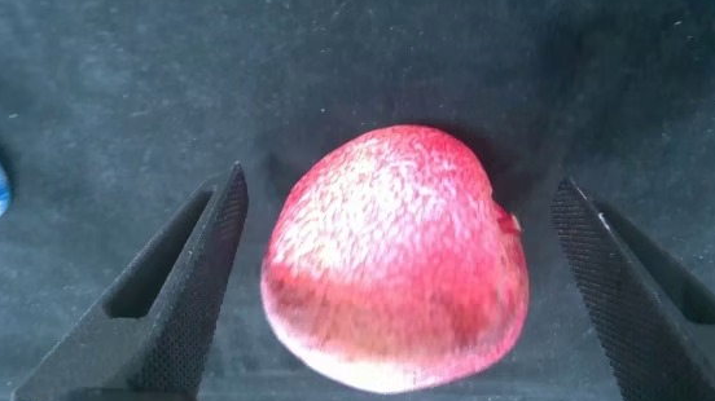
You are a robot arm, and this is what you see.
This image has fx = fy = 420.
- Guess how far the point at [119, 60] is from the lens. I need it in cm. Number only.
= 11.8
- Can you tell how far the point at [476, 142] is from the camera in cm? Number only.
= 12.7
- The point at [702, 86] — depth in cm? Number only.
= 11.2
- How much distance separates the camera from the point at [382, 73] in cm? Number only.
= 11.5
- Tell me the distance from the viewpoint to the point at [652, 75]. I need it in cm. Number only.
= 11.1
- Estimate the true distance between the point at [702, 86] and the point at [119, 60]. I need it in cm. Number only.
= 16.0
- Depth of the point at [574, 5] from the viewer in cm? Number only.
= 10.2
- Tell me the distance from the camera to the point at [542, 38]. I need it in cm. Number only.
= 10.7
